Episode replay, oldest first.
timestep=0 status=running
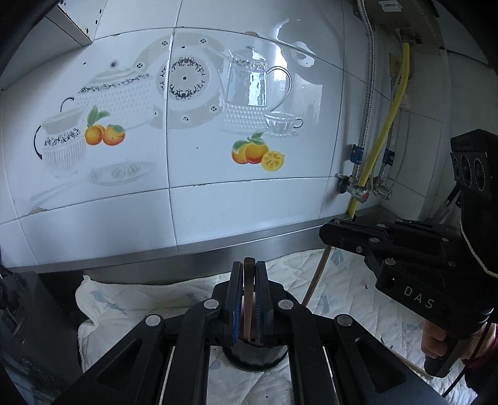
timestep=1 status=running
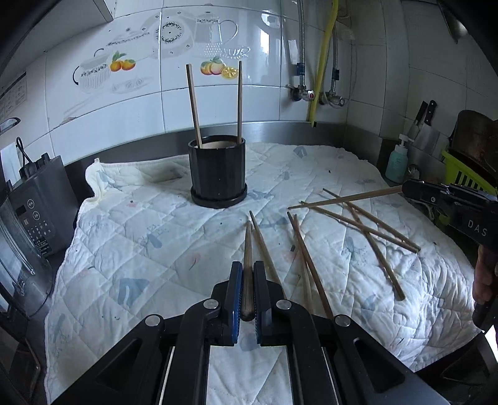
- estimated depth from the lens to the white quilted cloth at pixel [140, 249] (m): 0.252
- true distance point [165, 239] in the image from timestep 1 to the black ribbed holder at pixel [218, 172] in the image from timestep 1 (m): 0.138
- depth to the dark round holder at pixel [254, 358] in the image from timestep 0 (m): 0.214
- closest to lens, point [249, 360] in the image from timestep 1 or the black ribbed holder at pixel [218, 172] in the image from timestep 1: point [249, 360] in the image from timestep 1
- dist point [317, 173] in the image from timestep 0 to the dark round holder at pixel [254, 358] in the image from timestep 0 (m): 0.362
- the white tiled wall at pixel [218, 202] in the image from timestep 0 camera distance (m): 0.320
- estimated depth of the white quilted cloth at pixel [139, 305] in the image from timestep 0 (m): 0.293
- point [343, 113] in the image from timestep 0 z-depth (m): 0.333
